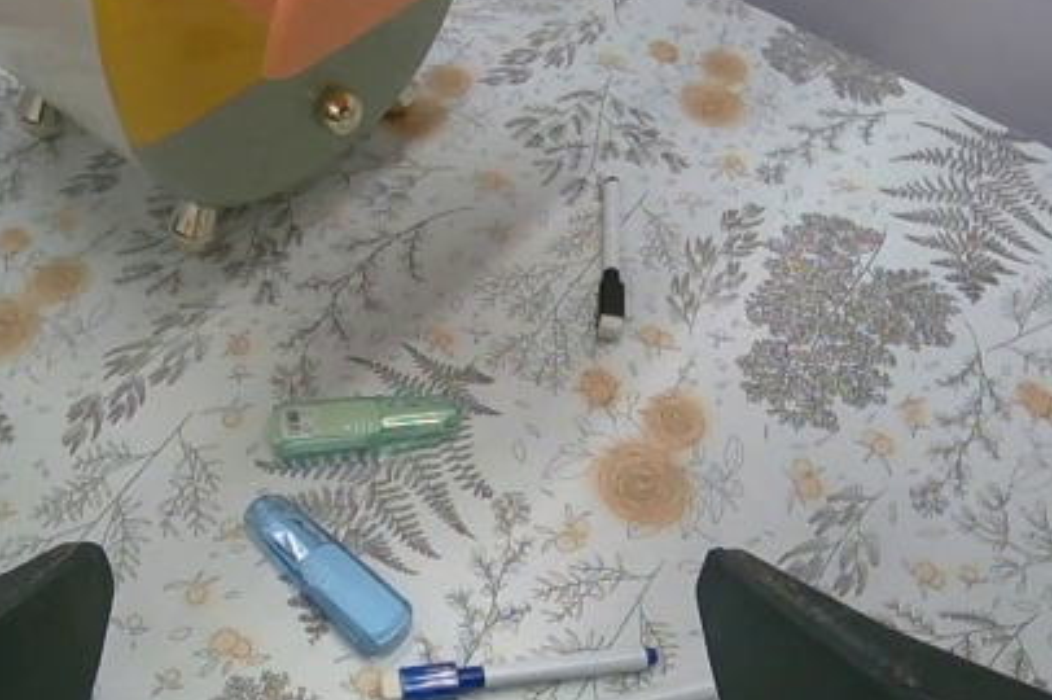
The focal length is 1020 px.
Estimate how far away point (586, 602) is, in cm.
42.5
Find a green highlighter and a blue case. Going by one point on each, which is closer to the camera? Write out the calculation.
Green highlighter: at (366, 423), depth ≈ 45.3 cm
Blue case: at (356, 600), depth ≈ 40.4 cm
Depths: 40.4 < 45.3
Answer: blue case
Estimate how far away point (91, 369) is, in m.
0.476
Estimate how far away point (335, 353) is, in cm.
48.9
